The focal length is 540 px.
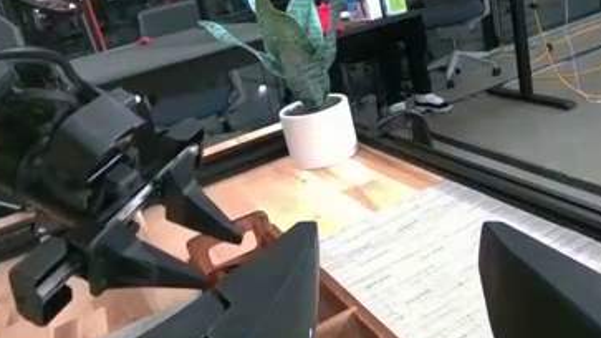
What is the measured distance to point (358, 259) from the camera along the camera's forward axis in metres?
0.48

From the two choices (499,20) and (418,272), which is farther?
(499,20)

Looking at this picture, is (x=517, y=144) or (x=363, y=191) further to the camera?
(x=517, y=144)

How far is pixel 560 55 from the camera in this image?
3.73 meters

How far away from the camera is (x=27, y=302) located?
0.34 m

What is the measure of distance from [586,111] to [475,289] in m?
2.84

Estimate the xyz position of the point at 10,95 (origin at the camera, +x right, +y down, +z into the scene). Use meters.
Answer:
(-0.180, -0.047, 0.355)

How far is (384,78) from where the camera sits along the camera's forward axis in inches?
116.47

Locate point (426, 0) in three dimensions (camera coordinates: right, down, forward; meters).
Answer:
(0.598, -0.795, 2.474)

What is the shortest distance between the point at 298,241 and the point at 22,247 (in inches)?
27.75

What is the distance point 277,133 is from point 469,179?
0.37 metres

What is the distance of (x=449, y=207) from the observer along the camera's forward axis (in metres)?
0.52

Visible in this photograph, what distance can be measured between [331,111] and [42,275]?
43.5 cm

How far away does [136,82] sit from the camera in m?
1.07

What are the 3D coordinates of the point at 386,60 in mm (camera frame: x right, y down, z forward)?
(477, -595, 2905)

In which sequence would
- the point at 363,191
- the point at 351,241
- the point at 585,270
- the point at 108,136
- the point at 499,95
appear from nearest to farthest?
1. the point at 585,270
2. the point at 108,136
3. the point at 351,241
4. the point at 363,191
5. the point at 499,95

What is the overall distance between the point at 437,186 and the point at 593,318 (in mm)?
517

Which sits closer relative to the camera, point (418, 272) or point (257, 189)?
point (418, 272)

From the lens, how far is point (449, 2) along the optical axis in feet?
8.38

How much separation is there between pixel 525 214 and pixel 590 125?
2.54m

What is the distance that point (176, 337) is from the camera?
64mm

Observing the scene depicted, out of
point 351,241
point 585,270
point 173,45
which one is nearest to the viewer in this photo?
point 585,270

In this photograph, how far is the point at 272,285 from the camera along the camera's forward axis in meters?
0.08
